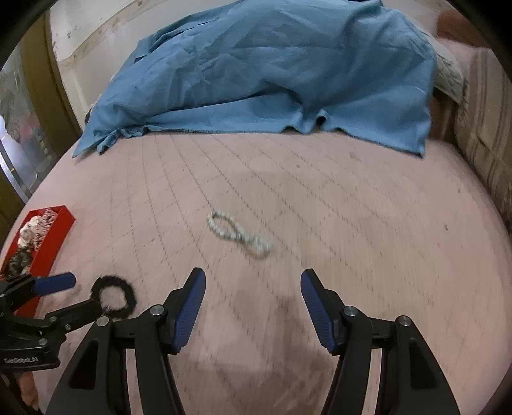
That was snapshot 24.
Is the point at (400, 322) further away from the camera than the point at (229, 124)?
no

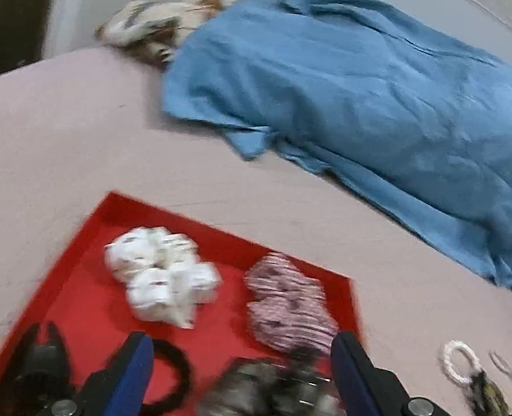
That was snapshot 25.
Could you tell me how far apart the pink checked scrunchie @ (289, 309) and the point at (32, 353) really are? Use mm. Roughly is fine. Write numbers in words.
one hundred eighty-three millimetres

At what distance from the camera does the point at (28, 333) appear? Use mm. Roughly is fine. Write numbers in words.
one hundred sixty-two millimetres

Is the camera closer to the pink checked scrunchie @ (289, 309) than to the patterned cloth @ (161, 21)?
yes

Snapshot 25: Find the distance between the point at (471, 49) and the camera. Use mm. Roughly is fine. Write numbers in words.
six hundred ninety-five millimetres

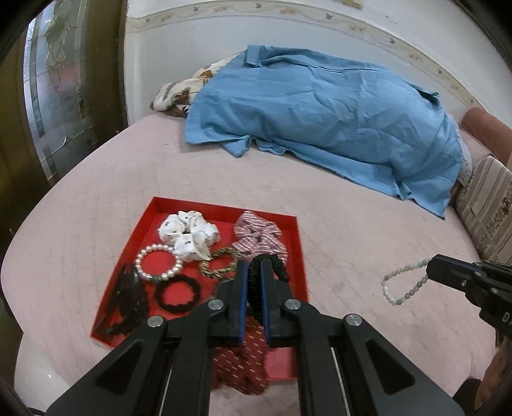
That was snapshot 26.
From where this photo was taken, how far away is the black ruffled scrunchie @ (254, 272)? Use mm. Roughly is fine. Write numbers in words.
one hundred eighteen millimetres

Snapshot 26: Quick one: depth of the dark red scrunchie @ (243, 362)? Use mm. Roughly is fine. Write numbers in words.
one hundred twenty-two millimetres

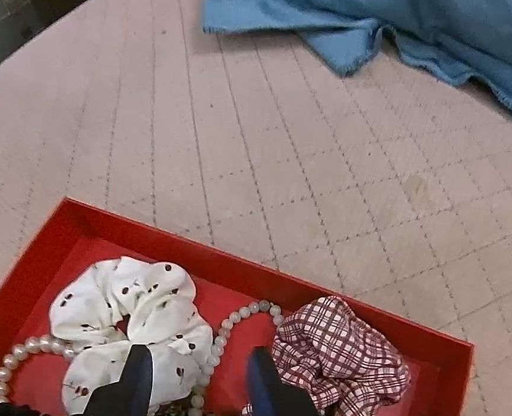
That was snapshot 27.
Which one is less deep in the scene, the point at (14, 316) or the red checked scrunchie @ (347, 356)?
the red checked scrunchie @ (347, 356)

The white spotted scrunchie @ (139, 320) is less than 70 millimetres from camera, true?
no

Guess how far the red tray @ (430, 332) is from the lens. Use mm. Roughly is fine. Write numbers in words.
one hundred forty-four millimetres

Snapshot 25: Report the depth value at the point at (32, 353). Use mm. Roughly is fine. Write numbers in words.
one hundred fifty-one millimetres

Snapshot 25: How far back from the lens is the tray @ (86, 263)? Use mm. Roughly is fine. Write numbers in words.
two hundred forty-nine millimetres

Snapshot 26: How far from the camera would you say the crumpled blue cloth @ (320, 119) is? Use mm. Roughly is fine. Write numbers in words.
four hundred seventy-three millimetres

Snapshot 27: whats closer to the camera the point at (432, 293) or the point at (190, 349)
the point at (190, 349)

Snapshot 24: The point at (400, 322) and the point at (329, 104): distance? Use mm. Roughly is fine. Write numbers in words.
three hundred eighty-nine millimetres

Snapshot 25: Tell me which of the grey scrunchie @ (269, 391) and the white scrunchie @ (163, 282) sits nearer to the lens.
the grey scrunchie

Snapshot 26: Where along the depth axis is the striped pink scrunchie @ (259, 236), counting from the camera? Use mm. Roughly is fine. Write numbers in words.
two hundred sixty-eight millimetres

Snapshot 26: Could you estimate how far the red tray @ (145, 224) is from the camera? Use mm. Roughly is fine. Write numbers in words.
two hundred sixty-six millimetres

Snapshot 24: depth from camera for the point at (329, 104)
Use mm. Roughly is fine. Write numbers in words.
three hundred eighteen millimetres

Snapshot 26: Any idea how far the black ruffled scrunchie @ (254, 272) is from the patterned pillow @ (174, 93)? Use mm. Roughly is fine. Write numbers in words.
seven hundred twenty-two millimetres

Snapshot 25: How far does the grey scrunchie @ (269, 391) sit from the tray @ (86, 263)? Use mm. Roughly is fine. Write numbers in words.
one hundred sixty-eight millimetres

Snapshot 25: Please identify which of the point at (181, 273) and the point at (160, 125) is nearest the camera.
the point at (181, 273)

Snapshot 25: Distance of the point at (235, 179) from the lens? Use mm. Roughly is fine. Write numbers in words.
four hundred fifty-five millimetres

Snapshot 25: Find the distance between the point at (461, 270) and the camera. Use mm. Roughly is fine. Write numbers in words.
five hundred twenty-one millimetres

